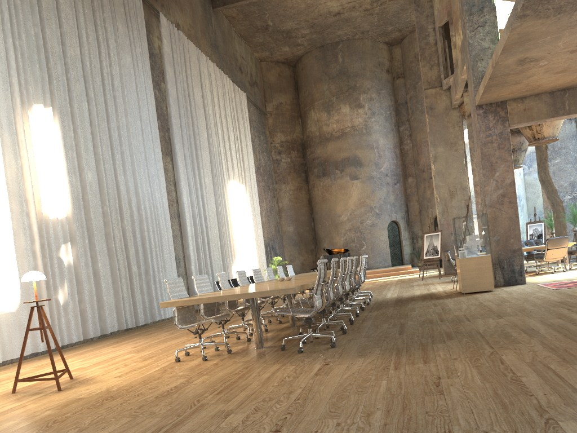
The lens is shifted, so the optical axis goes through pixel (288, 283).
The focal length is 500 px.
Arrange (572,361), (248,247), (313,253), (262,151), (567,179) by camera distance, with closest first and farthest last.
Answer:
1. (572,361)
2. (567,179)
3. (248,247)
4. (262,151)
5. (313,253)

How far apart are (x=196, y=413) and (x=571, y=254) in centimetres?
1237

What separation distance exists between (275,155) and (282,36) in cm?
551

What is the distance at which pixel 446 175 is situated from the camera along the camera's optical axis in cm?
1723

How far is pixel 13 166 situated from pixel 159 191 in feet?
16.5

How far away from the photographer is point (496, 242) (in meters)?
10.5

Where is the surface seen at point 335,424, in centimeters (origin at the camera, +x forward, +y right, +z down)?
(302, 29, 86)

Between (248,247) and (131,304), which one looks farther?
(248,247)

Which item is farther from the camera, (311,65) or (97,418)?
(311,65)

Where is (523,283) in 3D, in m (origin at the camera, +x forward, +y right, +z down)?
(10.43, 4.94, 0.01)

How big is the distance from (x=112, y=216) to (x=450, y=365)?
8.68 m

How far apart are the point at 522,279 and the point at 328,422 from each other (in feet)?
28.8

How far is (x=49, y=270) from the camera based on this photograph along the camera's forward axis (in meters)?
8.65

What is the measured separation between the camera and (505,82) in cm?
908

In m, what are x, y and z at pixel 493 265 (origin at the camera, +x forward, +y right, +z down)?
(10.55, 4.36, -0.38)

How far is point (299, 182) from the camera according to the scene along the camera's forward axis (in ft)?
85.9

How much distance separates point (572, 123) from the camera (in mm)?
15747

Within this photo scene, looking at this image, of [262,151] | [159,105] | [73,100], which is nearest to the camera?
[73,100]

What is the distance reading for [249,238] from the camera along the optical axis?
19.9m

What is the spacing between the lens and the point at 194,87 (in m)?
16.1

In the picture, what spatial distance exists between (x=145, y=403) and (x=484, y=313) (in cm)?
483

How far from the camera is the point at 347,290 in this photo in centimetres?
855
